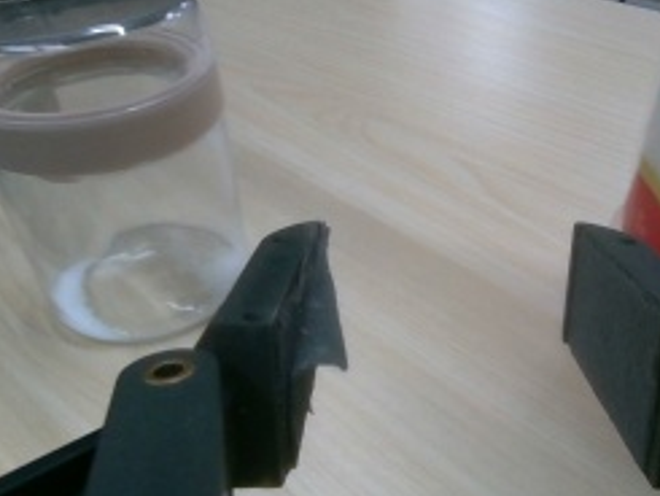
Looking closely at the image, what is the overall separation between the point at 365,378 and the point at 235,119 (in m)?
0.212

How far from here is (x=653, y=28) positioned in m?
0.446

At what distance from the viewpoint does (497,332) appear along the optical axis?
21.9 centimetres

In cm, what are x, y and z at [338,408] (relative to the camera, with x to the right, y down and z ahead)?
(0.3, 5.4, 20.1)

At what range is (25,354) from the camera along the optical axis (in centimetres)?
23.1

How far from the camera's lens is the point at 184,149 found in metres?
0.189

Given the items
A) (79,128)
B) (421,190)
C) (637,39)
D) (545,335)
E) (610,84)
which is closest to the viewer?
(79,128)

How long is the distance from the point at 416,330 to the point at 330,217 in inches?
3.23

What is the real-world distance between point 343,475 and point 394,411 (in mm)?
28

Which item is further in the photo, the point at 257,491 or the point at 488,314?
the point at 488,314

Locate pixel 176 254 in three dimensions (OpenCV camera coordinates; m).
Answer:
(-0.054, 0.002, 0.215)

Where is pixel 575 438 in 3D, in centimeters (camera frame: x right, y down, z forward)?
(8.0, 6.2, 18.4)

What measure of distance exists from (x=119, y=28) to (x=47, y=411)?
5.17 inches

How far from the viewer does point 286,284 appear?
8.0 cm

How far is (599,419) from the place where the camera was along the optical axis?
188 millimetres

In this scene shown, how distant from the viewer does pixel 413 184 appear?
300 mm

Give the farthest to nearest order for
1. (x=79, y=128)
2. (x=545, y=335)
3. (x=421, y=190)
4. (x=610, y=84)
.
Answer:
(x=610, y=84) > (x=421, y=190) > (x=545, y=335) > (x=79, y=128)

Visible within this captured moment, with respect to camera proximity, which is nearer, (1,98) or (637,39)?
(1,98)

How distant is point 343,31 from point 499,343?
33.9 cm

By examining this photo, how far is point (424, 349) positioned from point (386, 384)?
0.069 feet

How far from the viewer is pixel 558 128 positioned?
33.4cm

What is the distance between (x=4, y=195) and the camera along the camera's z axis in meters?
0.194

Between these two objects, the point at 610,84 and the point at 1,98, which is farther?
the point at 610,84
